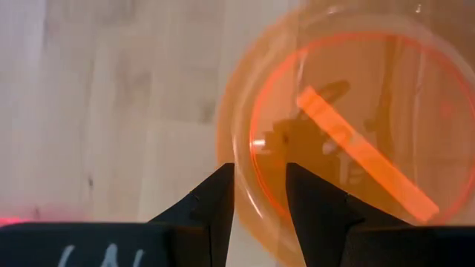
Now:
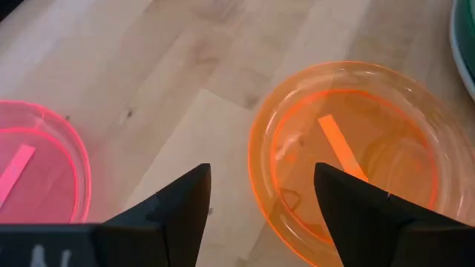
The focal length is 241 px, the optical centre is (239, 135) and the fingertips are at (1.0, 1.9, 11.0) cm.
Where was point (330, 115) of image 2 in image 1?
[310, 87]
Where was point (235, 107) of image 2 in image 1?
[193, 125]
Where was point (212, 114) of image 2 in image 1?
[171, 146]
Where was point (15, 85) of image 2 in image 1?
out of view
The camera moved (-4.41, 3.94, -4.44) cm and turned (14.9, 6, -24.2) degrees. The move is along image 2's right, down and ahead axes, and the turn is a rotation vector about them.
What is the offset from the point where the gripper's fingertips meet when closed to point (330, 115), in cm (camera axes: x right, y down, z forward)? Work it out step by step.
In image 1: (310, 87)
Lens distortion: small
Corrected for the turn = (310, 87) rotated by (-14.9, -6, 24.2) degrees = (284, 176)
Parallax in y = 176 - 115 = 61 px
Pixels from centre = 176 - 135 = 41 px
Depth = (focal length * move down - pixels from centre * move ahead) / parallax = (241 * 3.94 - 41 * (-4.44)) / 61 = (949.54 - (-182.04)) / 61 = 1131.58 / 61 = 18.6 cm
Right of the camera = (x - centre x) * depth / focal length = (330 - 239) * 18.6 / 241 = 7.0 cm
Down from the camera = (y - centre y) * depth / focal length = (115 - 135) * 18.6 / 241 = -1.5 cm
From the fingertips = (right, down, depth) - fingertips = (7.0, -1.5, 18.6) - (1.0, 1.9, 11.0) = (6.0, -3.4, 7.6) cm
Between the fingers? no
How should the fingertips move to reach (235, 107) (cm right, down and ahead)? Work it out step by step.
In image 1: (193, 125)
Lens distortion: small
Corrected for the turn = (193, 125) rotated by (-14.9, -6, 24.2) degrees = (161, 163)
Parallax in x = 161 - 235 = -74 px
Pixels from centre = 161 - 239 = -78 px
Depth = (focal length * move right - pixels from centre * move ahead) / parallax = (241 * (-4.41) - (-78) * (-4.44)) / (-74) = (-1062.81 - 346.32) / (-74) = -1409.13 / (-74) = 19.0 cm
Right of the camera = (x - centre x) * depth / focal length = (235 - 239) * 19.0 / 241 = -0.3 cm
Down from the camera = (y - centre y) * depth / focal length = (107 - 135) * 19.0 / 241 = -2.2 cm
From the fingertips = (right, down, depth) - fingertips = (-0.3, -2.2, 19.0) - (1.0, 1.9, 11.0) = (-1.3, -4.1, 8.0) cm
Between the fingers? no
